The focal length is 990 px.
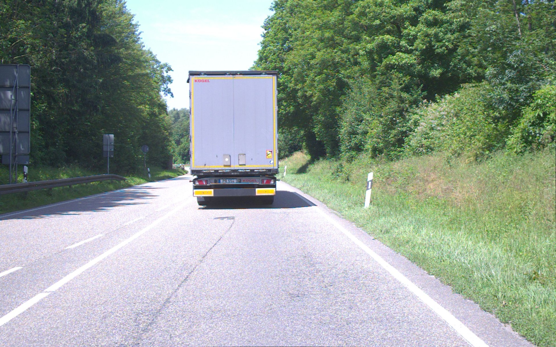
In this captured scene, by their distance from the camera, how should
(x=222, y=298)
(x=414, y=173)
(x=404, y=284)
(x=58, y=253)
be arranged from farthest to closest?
(x=414, y=173)
(x=58, y=253)
(x=404, y=284)
(x=222, y=298)

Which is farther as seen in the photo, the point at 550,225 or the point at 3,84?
the point at 3,84

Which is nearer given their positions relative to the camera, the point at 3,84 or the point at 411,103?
the point at 3,84

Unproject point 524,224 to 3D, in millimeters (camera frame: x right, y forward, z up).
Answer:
(4465, 17855, -972)

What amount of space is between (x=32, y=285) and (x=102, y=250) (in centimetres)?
451

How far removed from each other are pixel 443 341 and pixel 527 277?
11.3 ft

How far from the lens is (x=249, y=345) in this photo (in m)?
8.01

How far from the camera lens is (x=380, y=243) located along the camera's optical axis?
17655 millimetres

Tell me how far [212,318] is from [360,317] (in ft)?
4.61

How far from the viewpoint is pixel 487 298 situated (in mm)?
10485

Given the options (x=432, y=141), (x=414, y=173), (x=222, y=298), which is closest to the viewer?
(x=222, y=298)

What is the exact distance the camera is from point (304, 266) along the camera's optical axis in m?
13.8

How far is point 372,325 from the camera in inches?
360

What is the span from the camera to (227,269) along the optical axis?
13.3 meters

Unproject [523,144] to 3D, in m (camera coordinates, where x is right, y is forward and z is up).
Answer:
(5.91, 23.68, 0.60)

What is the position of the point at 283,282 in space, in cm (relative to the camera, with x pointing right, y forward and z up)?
(8, 1204, -136)

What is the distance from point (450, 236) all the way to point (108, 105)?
52346mm

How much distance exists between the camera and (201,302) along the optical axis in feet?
34.1

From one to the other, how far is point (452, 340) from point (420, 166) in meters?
27.8

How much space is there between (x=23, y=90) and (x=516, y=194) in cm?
2281

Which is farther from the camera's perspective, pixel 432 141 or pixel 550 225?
pixel 432 141

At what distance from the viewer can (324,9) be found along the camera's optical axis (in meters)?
77.8

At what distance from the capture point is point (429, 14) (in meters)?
50.7
